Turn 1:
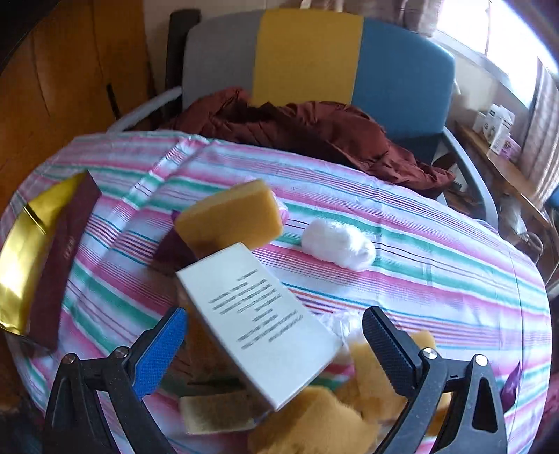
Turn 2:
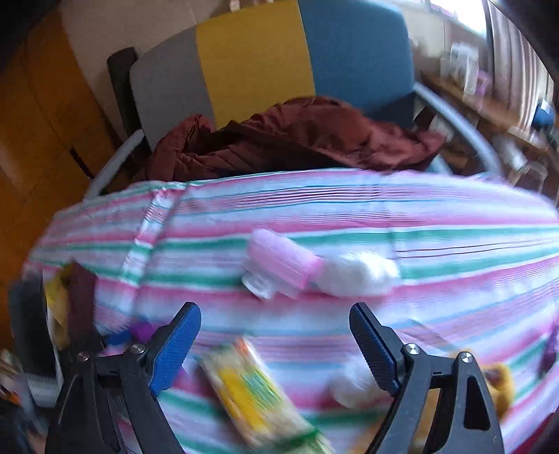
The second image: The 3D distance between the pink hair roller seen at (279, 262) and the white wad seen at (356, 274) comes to 6.6 centimeters.
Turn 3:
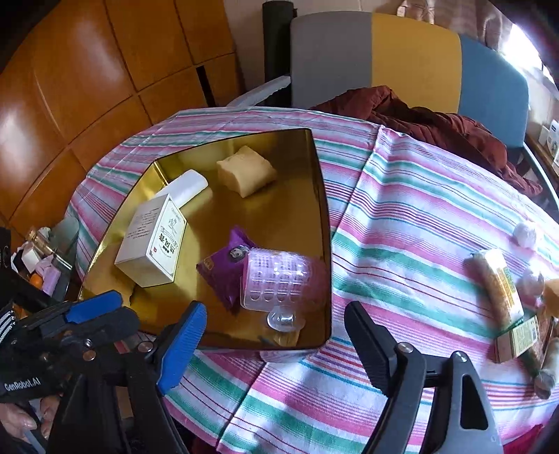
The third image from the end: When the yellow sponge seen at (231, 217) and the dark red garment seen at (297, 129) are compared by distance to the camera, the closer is the yellow sponge.
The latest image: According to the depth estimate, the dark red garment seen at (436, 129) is 34.3 centimeters from the camera.
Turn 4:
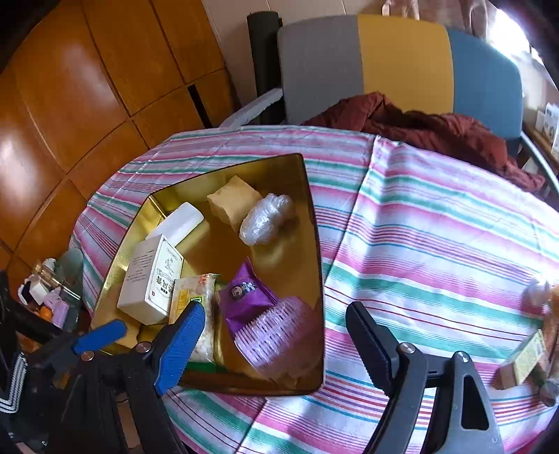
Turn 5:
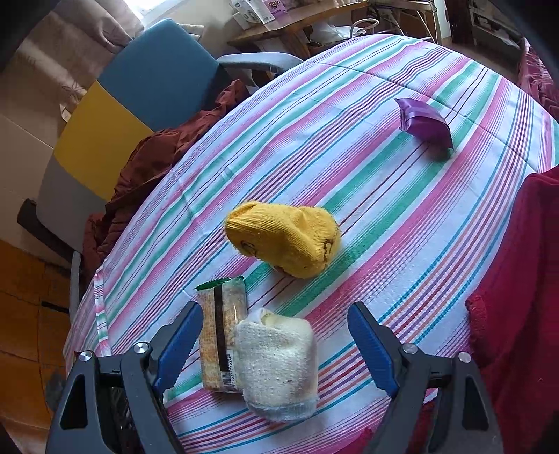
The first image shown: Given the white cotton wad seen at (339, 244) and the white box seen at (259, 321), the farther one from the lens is the white cotton wad.
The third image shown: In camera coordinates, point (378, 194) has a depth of 25.9 centimeters.
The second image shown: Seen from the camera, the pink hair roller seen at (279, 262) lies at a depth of 18.7 centimeters.
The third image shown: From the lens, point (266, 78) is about 89.6 centimeters away.
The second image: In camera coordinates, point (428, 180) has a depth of 24.2 centimeters.
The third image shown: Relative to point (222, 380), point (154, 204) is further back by 7.3 centimeters.
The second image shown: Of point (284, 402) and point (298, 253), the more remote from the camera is point (298, 253).
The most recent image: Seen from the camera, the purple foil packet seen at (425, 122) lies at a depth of 13.3 centimeters.
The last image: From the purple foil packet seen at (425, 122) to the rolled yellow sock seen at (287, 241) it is 16.5 centimeters.
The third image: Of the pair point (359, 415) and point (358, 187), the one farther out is point (358, 187).
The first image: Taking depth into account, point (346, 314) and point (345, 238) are 7.1 centimeters apart.
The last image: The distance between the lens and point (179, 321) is 9.3 centimeters.
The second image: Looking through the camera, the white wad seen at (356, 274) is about 16.6 centimeters away.
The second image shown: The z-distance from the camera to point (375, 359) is 7.5 centimeters.
